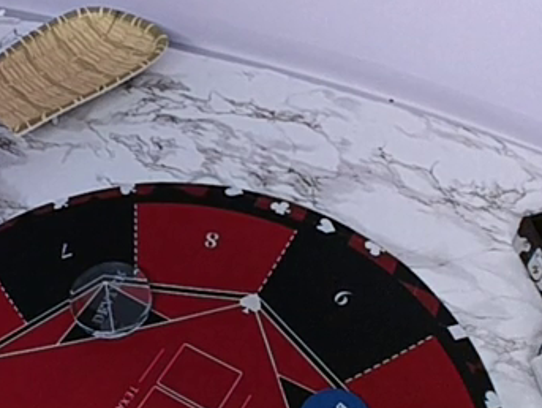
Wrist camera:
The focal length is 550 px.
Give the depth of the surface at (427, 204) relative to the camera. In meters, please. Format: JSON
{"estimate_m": 0.465}
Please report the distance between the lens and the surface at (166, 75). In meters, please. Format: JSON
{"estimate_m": 0.576}
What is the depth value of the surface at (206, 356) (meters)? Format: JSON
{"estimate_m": 0.359}
